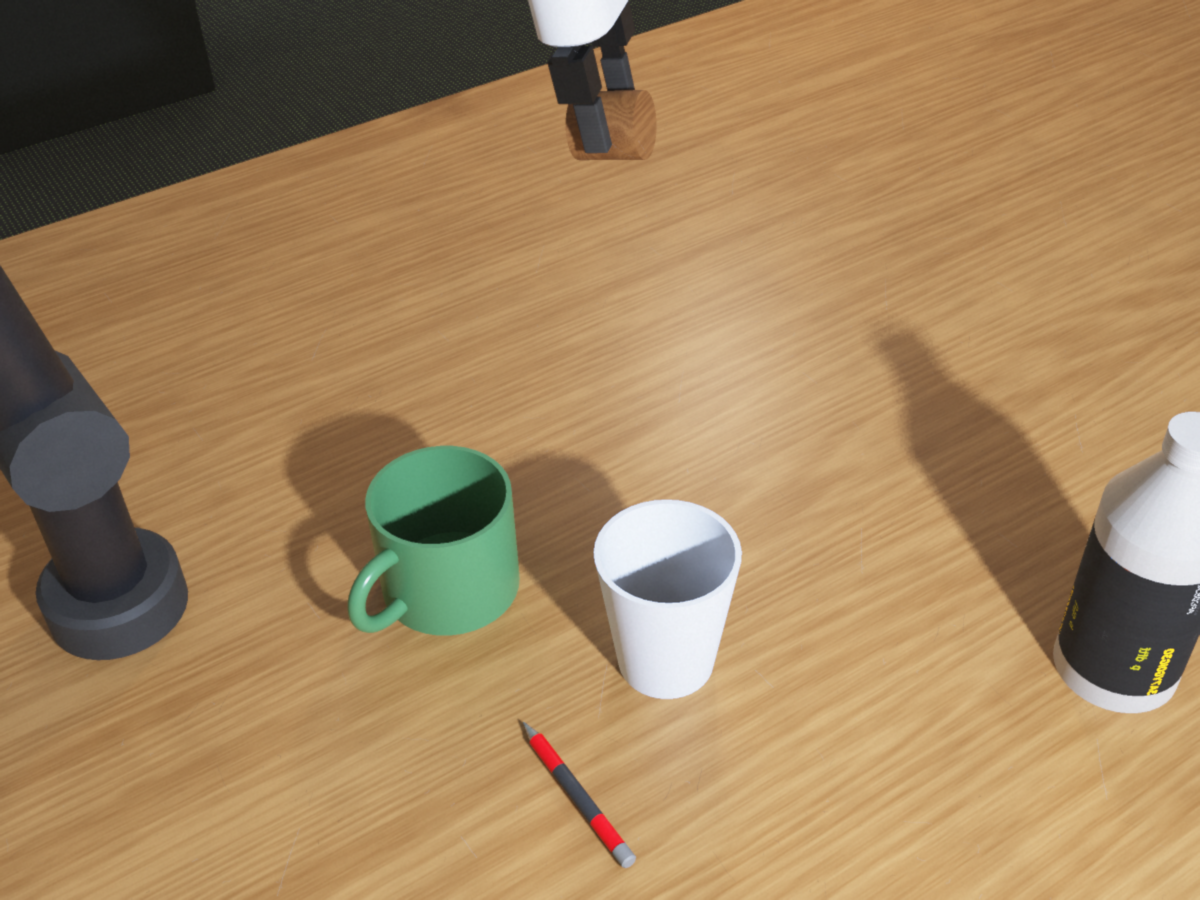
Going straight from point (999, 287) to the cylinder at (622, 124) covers three hundred sixty-nine millimetres.
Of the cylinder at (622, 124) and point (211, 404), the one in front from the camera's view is the cylinder at (622, 124).
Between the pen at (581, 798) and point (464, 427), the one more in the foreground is the pen at (581, 798).
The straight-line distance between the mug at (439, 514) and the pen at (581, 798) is two hundred seventeen millimetres.
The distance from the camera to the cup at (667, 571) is seven hundred seventy-seven millimetres.
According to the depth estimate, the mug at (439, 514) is eight hundred forty-seven millimetres from the camera.
